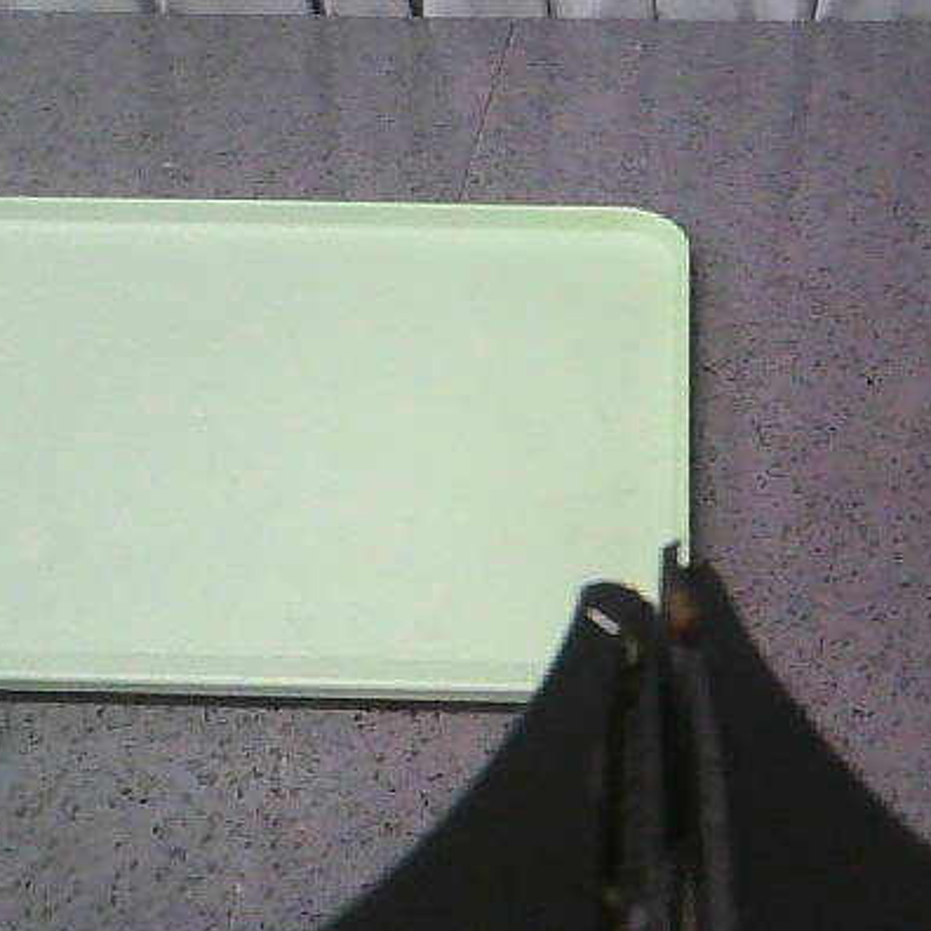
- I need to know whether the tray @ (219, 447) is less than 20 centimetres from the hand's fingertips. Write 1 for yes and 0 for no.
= 0
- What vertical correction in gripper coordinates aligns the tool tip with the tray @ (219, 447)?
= down: 11.0 centimetres
